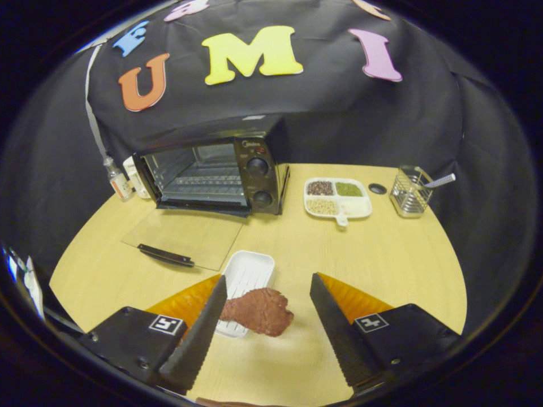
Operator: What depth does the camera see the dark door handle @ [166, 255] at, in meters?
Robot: ~0.274 m
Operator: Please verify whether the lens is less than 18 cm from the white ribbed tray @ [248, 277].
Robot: No
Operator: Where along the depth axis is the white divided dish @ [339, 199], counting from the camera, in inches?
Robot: ~15.9 in
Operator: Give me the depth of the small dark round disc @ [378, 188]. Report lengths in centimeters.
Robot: ~43.9 cm
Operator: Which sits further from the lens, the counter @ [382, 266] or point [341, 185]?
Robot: Point [341, 185]
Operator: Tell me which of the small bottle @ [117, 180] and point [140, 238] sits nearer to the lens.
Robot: Point [140, 238]
